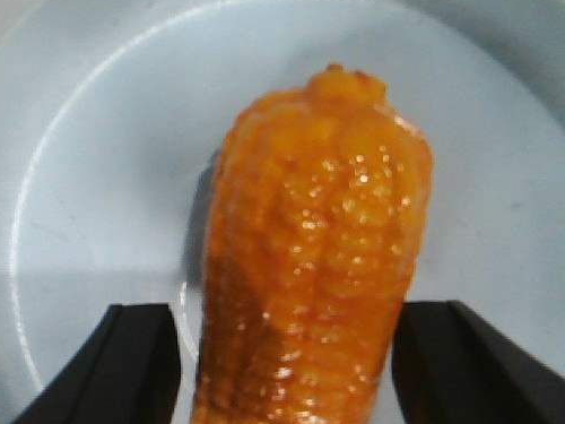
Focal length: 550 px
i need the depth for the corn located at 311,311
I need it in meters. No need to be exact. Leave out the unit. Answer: 0.10
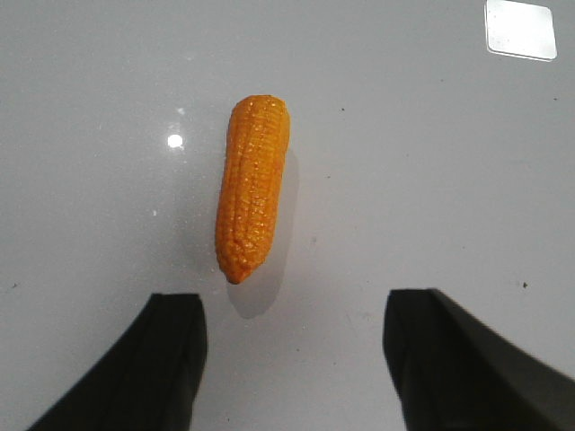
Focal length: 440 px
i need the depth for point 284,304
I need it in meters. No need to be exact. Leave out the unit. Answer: 0.30
